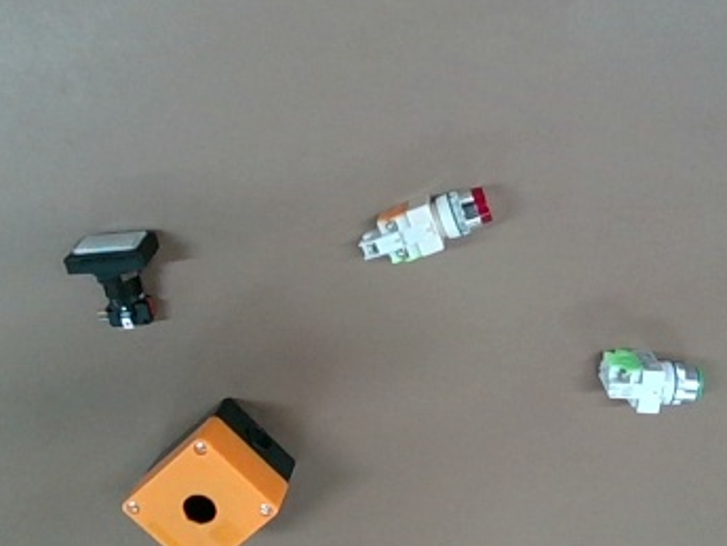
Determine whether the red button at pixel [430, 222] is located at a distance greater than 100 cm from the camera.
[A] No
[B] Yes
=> A
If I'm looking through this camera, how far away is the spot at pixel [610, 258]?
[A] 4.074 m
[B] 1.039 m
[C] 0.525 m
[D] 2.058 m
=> C
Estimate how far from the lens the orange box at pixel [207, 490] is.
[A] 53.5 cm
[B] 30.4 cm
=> A
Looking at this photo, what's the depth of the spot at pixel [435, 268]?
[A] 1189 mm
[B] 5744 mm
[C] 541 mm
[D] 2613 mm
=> C
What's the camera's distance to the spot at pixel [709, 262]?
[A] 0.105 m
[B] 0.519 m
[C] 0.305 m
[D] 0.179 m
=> B
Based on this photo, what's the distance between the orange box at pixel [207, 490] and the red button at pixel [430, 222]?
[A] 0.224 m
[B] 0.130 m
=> A
